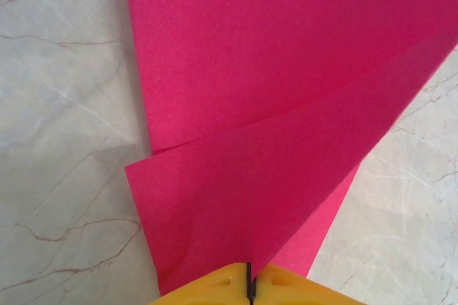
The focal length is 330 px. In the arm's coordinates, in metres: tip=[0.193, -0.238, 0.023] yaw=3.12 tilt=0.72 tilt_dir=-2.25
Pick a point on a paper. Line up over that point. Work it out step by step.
Paper: pixel (281, 61)
Where the gripper would land: (237, 275)
Gap right in the image: about 0.010 m
Gap up in the image: about 0.065 m
Image right, in the arm's axes = (cos(yaw), sin(yaw)) = (cos(3.12), sin(3.12)) = (-1.000, 0.022)
Image up, in the arm's axes = (-sin(yaw), cos(yaw)) = (-0.022, -1.000)
Move = gap right * image right + gap up * image up = 0.010 * (-1.000, 0.022) + 0.065 * (-0.022, -1.000) = (-0.011, -0.065) m
Target = tip + move = (0.193, -0.238) + (-0.011, -0.065) = (0.182, -0.303) m
Length of the move = sqrt((-0.011)^2 + (-0.065)^2) = 0.066 m
Already lined up (within 0.02 m)? 0.066 >= 0.02, so no
